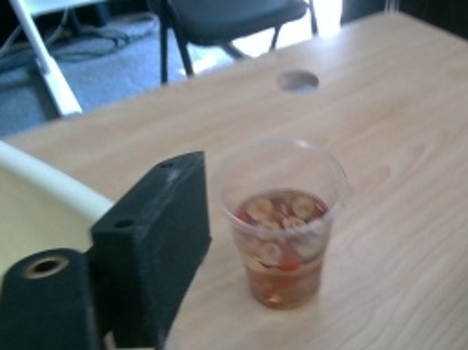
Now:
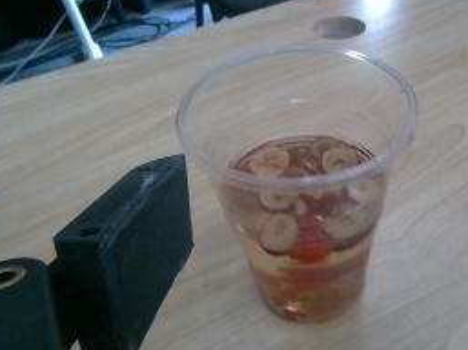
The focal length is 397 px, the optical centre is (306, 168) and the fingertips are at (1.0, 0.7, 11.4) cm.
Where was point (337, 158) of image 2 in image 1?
[302, 206]
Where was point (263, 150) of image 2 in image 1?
[255, 201]
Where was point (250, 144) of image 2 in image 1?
[246, 196]
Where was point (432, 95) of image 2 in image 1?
[368, 143]
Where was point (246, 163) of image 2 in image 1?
[245, 210]
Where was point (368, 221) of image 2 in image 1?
[321, 245]
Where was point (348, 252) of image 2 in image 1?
[310, 264]
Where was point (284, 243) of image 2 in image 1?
[272, 259]
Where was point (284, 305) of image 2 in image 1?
[269, 298]
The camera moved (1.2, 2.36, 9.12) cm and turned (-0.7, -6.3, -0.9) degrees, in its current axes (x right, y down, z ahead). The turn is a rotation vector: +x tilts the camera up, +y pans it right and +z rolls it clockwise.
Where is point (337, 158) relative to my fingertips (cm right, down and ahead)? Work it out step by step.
In image 1: (302, 206)
Lens distortion: small
Without the rotation = (302, 206) rotated by (0.7, 6.3, 0.9) degrees = (345, 202)
Shift in y = 202 - 158 = 44 px
Pixels from centre = 202 - 168 = 34 px
Depth = (focal length × move down - pixels from centre × move ahead) / shift = (397 × 2.36 - 34 × 9.12) / 44 = (936.92 - 310.08) / 44 = 626.84 / 44 = 14.2 cm
Right of the camera = (x - centre x) × depth / focal length = (337 - 306) × 14.2 / 397 = 1.1 cm
Down from the camera = (y - centre y) × depth / focal length = (158 - 168) × 14.2 / 397 = -0.4 cm
Offset = (right, down, depth) - fingertips = (1.1, -0.4, 14.2) - (1.0, 0.7, 11.4) = (0.1, -1.1, 2.8) cm
Between the fingers? no
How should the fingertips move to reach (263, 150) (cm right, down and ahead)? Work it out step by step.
In image 1: (255, 201)
Lens distortion: small
Without the rotation = (255, 201) rotated by (0.7, 6.3, 0.9) degrees = (298, 195)
Shift in y = 195 - 150 = 45 px
Pixels from centre = 195 - 168 = 27 px
Depth = (focal length × move down - pixels from centre × move ahead) / shift = (397 × 2.36 - 27 × 9.12) / 45 = (936.92 - 246.24) / 45 = 690.68 / 45 = 15.3 cm
Right of the camera = (x - centre x) × depth / focal length = (263 - 306) × 15.3 / 397 = -1.7 cm
Down from the camera = (y - centre y) × depth / focal length = (150 - 168) × 15.3 / 397 = -0.7 cm
Offset = (right, down, depth) - fingertips = (-1.7, -0.7, 15.3) - (1.0, 0.7, 11.4) = (-2.7, -1.4, 3.9) cm
Between the fingers? no
